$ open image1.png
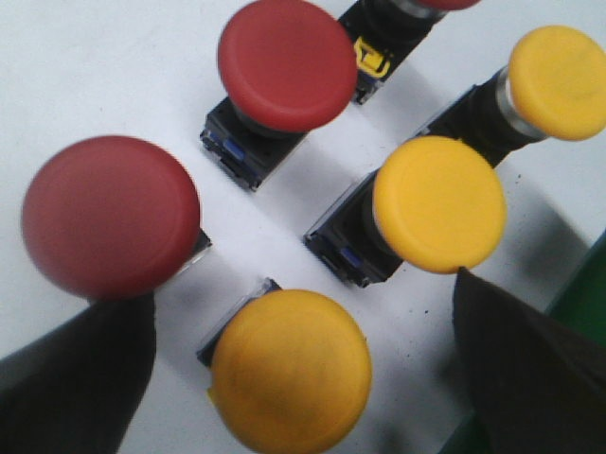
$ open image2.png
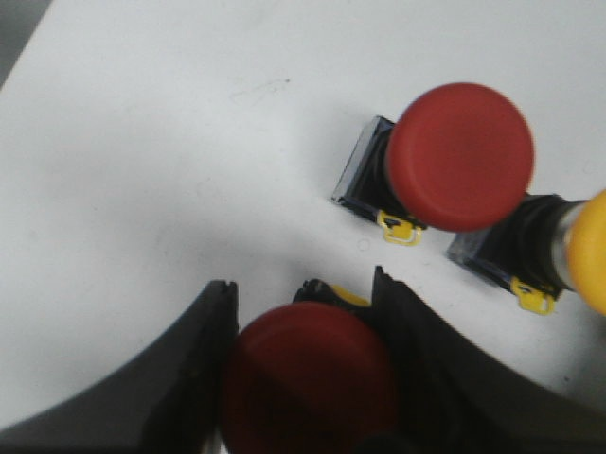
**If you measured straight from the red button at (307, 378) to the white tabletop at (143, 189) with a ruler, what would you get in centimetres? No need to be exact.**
11 cm

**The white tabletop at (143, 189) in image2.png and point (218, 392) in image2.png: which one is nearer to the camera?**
point (218, 392) in image2.png

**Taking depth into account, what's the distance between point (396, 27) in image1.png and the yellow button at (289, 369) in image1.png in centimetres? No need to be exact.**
12 cm

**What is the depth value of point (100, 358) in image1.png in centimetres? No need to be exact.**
9 cm

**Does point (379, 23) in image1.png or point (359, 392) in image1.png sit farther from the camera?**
point (379, 23) in image1.png

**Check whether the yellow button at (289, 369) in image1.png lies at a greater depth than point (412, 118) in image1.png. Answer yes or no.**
no

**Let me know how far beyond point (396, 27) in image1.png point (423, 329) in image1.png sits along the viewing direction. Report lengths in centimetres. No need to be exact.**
3 cm

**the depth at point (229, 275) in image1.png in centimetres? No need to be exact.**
18 cm

